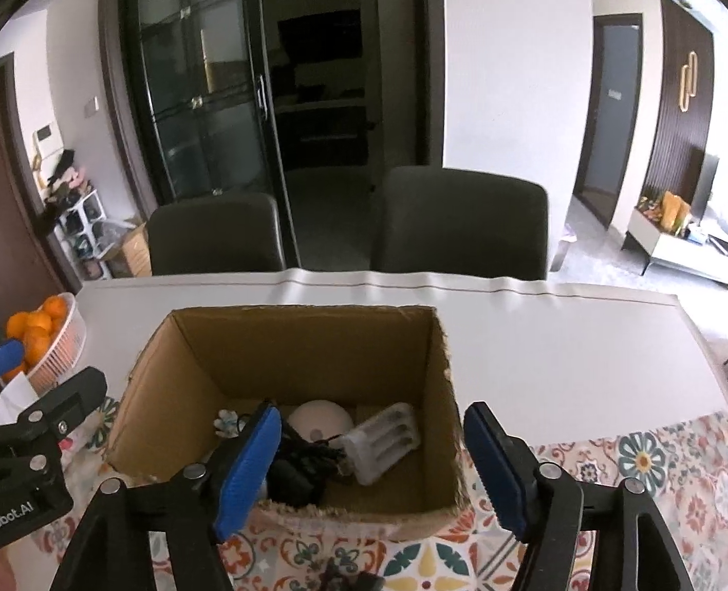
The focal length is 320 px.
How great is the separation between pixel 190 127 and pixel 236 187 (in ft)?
1.381

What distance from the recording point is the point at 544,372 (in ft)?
1.162

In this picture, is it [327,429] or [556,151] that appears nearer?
[327,429]

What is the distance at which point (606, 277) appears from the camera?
5.615 feet

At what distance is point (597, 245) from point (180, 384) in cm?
276.2

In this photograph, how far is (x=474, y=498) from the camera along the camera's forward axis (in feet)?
0.810

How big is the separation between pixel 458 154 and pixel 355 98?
207.9 centimetres

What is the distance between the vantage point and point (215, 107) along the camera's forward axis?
1.177m

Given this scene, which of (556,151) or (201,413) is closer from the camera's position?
(201,413)

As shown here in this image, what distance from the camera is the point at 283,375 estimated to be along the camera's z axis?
295 mm

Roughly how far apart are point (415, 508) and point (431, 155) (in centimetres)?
121.1

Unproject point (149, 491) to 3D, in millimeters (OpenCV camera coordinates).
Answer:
(-61, 52, 60)

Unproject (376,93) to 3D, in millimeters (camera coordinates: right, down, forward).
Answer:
(50, -931, 1238)

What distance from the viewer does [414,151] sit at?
1361 mm

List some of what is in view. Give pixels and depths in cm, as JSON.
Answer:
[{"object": "flowery cloth", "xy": [434, 583], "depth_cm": 18.6}, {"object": "table", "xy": [547, 341], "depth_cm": 39.3}, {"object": "white charger", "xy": [385, 446], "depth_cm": 25.7}]

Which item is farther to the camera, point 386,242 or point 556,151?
point 556,151

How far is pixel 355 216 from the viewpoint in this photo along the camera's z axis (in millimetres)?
2313

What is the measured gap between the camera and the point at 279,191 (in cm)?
144.3
